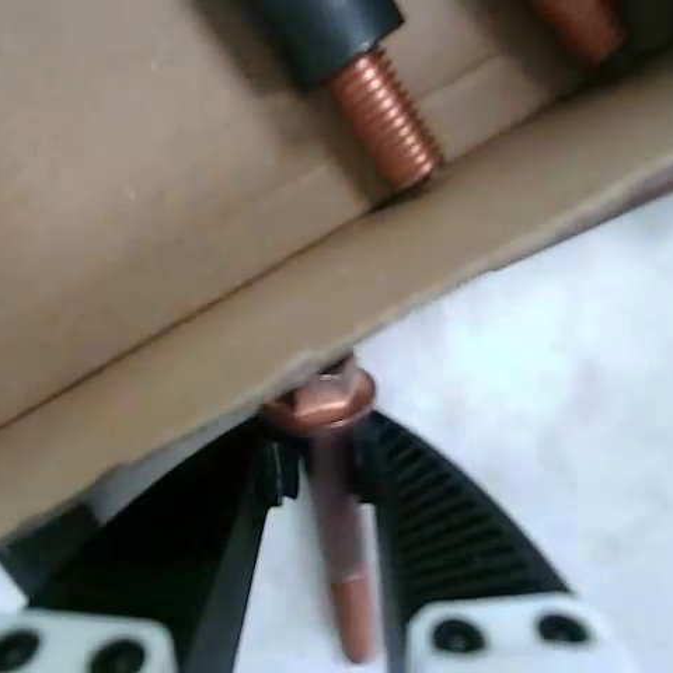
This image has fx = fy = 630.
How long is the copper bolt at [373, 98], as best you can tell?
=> Roughly 2.1 cm
